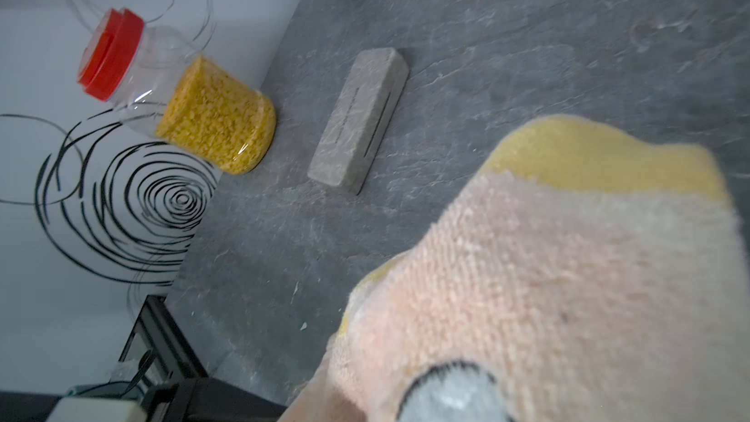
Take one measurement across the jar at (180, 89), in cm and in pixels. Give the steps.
True size ≈ 12.3 cm
Opposite edges: (156, 137), (200, 53)
Apparent size = √((200 - 156)² + (137 - 53)²) = 95 px
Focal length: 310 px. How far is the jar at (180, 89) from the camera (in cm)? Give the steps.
Depth = focal length · true size / apparent size = 310 · 12.3 / 95 = 40.1 cm
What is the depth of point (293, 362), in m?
0.34
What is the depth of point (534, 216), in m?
0.06
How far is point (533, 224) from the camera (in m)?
0.06
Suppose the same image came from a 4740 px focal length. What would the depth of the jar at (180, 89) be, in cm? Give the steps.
Depth = focal length · true size / apparent size = 4740 · 12.3 / 95 = 613.7 cm
